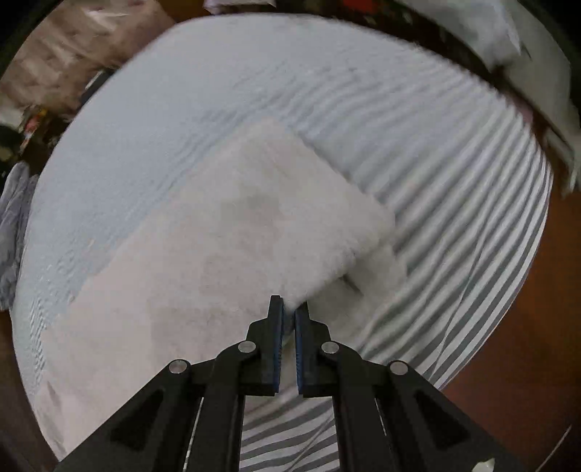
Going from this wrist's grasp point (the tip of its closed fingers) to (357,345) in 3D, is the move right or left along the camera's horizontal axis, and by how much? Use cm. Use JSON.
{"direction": "right", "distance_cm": 4.5}

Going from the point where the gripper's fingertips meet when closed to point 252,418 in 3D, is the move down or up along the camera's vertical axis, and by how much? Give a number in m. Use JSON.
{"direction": "down", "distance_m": 0.106}

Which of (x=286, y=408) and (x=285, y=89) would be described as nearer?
(x=286, y=408)

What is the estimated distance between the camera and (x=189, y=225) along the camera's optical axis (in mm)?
169

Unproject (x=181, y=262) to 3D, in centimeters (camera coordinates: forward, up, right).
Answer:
(16.4, -1.3, -8.7)

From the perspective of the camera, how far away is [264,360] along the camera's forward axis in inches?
2.90

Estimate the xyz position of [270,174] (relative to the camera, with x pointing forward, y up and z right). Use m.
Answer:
(0.159, 0.053, -0.014)

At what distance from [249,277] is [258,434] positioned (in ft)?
0.461

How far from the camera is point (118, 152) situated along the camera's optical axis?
0.278 meters

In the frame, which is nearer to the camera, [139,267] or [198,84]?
[139,267]

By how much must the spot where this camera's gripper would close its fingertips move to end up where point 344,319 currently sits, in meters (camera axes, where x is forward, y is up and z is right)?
(0.008, -0.011, 0.034)

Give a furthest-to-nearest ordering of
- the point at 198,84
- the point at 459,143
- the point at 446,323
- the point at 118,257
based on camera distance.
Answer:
the point at 198,84 > the point at 118,257 > the point at 459,143 > the point at 446,323

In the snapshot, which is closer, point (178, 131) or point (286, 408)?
point (286, 408)

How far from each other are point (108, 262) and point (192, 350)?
179 millimetres

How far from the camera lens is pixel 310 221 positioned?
0.461 feet

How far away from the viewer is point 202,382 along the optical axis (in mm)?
62

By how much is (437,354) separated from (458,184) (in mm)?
146

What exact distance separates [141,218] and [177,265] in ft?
0.348

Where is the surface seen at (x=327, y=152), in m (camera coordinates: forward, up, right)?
(0.187, 0.084, 0.034)

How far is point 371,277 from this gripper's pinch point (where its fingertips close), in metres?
0.054

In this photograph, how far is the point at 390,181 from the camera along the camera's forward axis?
0.554ft

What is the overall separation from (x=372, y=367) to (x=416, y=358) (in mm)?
95

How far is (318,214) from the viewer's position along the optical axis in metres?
0.141

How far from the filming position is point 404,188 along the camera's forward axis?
16.5 centimetres

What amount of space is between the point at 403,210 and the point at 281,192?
9.7cm

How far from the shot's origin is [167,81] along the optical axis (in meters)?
0.317

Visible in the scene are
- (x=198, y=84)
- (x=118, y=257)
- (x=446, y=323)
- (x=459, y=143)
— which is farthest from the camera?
(x=198, y=84)
